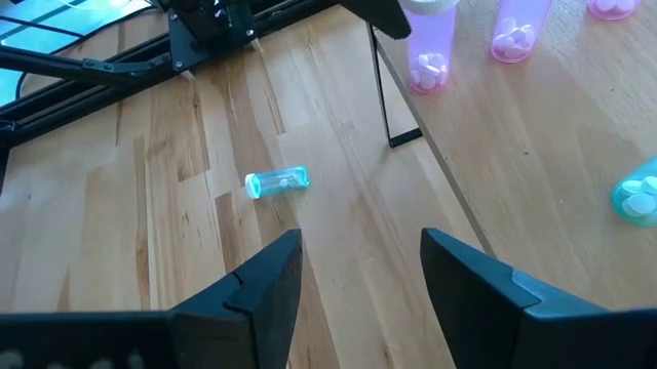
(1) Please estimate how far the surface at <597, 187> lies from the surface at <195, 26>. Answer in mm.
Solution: That's roughly 459 mm.
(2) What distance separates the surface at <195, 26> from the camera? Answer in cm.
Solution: The camera is 42.7 cm from the surface at <195, 26>.
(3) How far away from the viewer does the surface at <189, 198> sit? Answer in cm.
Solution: 38.0 cm.
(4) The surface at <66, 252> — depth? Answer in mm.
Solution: The depth is 391 mm.
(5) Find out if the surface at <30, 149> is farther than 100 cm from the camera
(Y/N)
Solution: N
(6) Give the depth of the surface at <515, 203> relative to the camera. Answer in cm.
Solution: I'd estimate 15.5 cm.
